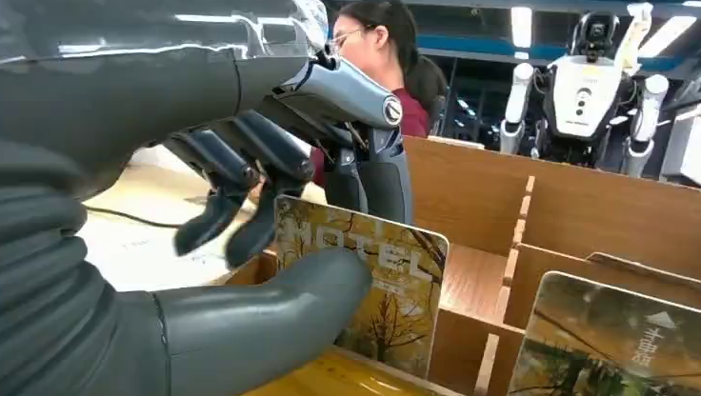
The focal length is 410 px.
measured depth of point (685,344): 94 mm
farther from camera (point (622,339) vs point (429,155)): Point (429,155)
point (414,162) camera range: 267 mm
camera depth of point (630,95): 1770 mm
3D dist point (664,317) to point (548,176): 154 mm
point (548,176) depth value: 236 mm
